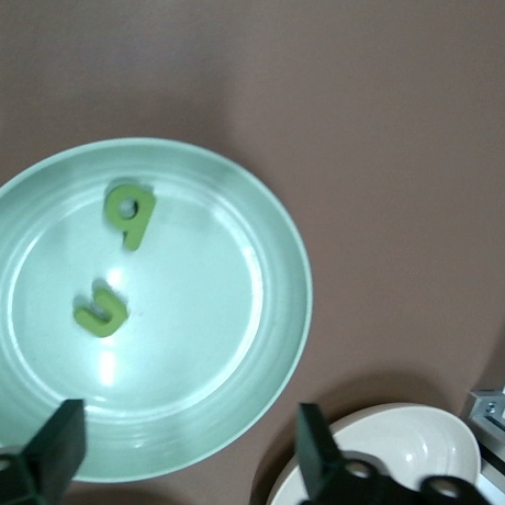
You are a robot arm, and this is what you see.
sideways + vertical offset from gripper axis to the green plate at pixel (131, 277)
left by 3.9 centimeters, up by 5.0 centimeters
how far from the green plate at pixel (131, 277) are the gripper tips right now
10.1 centimeters
